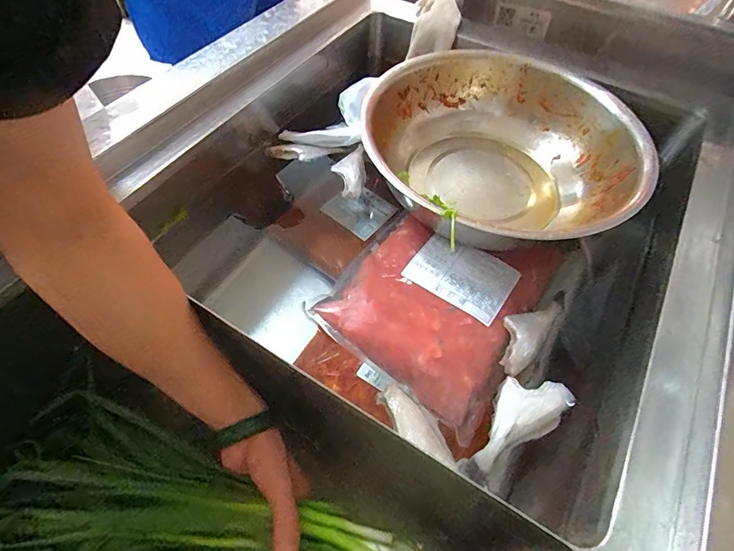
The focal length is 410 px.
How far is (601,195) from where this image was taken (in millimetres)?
472

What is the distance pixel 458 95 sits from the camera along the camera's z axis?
562mm

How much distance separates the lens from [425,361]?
14.84 inches

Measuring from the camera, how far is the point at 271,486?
334mm

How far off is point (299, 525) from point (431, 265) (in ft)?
0.862

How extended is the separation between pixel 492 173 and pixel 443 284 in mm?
218

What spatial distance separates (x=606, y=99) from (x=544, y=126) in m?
0.073

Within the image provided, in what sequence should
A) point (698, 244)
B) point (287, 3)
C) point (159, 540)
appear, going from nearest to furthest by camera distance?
point (159, 540) < point (698, 244) < point (287, 3)

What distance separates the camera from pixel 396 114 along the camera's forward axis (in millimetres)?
531

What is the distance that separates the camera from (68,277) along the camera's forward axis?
0.876 ft

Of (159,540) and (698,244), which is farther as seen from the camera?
(698,244)

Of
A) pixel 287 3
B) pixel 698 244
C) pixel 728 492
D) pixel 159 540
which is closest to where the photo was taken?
pixel 728 492

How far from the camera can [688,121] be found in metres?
0.508

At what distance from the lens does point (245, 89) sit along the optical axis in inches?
18.64

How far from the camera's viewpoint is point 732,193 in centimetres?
41.0

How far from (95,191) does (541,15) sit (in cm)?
60.6

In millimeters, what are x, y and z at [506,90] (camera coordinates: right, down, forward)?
(185, -246, 550)

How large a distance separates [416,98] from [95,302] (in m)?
0.433

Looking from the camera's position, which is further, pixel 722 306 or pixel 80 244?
pixel 722 306

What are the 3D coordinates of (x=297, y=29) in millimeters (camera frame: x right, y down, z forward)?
(-88, -313, 516)

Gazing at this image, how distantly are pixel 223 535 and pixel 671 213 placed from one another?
1.600 ft

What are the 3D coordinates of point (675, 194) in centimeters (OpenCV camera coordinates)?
(29.9, -7.9, 40.7)

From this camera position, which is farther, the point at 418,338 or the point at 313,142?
the point at 313,142
